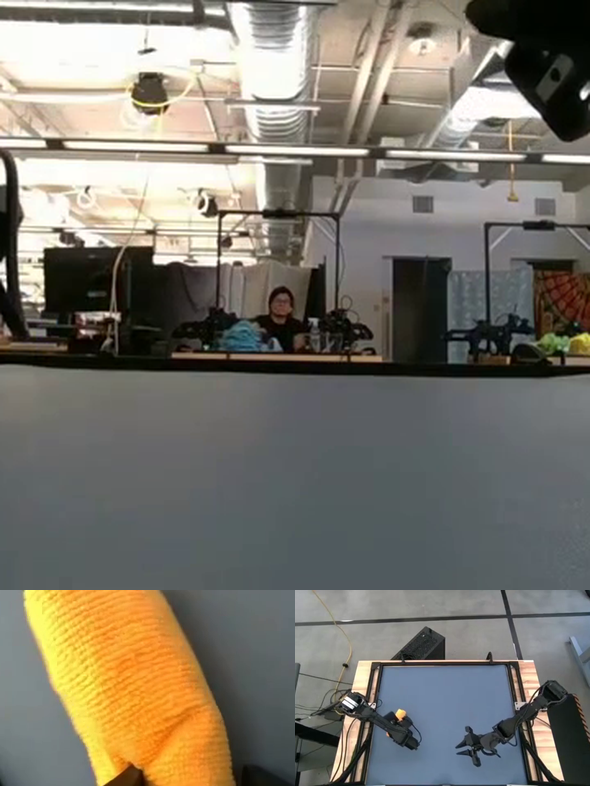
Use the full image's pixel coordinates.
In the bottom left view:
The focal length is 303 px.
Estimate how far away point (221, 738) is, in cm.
9.2
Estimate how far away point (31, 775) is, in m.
0.168
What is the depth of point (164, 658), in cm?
9.1
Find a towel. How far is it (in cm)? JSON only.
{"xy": [142, 734], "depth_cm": 9.1}
